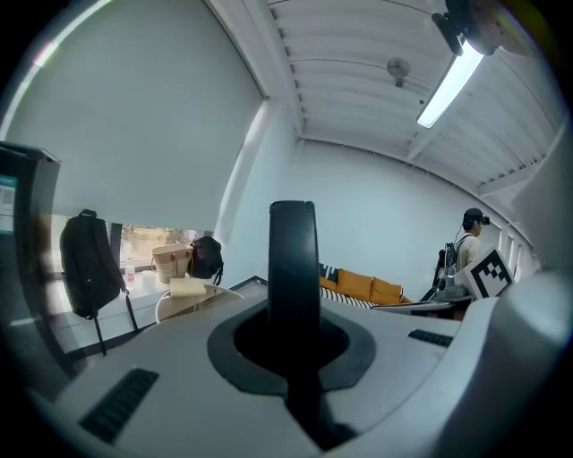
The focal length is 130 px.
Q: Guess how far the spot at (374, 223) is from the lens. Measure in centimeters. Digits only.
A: 201
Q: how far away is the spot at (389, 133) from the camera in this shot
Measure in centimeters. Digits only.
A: 168
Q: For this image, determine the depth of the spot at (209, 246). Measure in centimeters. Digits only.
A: 112
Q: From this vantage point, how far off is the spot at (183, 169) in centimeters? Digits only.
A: 90
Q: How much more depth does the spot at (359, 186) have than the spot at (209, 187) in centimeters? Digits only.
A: 91
